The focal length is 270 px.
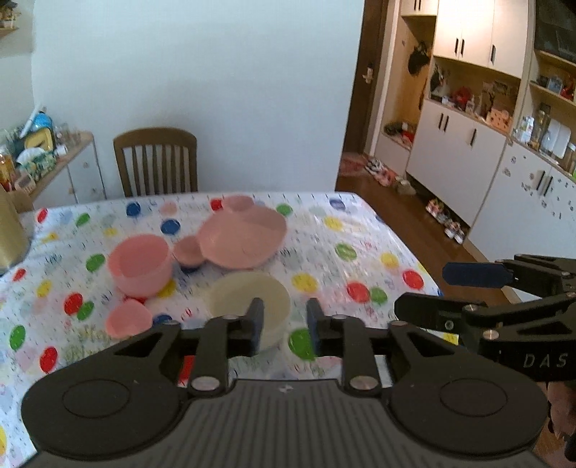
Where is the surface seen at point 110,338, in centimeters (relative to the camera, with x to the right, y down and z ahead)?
(-26.0, 14.7, 32.1)

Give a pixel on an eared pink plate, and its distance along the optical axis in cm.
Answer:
(241, 235), 54.4 cm

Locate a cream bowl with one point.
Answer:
(248,302)

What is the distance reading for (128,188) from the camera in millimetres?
1193

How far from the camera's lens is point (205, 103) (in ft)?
3.537

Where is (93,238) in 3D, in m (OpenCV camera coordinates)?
(-0.421, -0.004, 0.483)

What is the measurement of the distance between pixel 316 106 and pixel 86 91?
1.143m

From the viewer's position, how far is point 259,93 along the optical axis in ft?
3.649

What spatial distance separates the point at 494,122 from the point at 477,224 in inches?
34.02

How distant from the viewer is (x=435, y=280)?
160.6 centimetres

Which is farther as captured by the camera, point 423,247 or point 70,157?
point 423,247

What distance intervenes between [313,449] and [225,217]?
1.764ft

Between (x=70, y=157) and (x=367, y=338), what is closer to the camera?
(x=367, y=338)

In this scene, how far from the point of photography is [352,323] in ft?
0.318

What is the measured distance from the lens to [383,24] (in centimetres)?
217.7

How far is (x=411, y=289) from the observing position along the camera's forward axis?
1.518 feet

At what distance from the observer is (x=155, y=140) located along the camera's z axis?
106.8 centimetres

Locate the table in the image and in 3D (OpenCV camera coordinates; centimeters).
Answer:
(360, 252), at (15.6, 2.5, 54.0)

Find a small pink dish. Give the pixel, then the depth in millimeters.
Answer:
(187, 250), 466 millimeters

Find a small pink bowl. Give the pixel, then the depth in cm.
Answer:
[127,318], 33.8 cm

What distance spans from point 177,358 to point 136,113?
1.300 m

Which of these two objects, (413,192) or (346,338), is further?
(413,192)
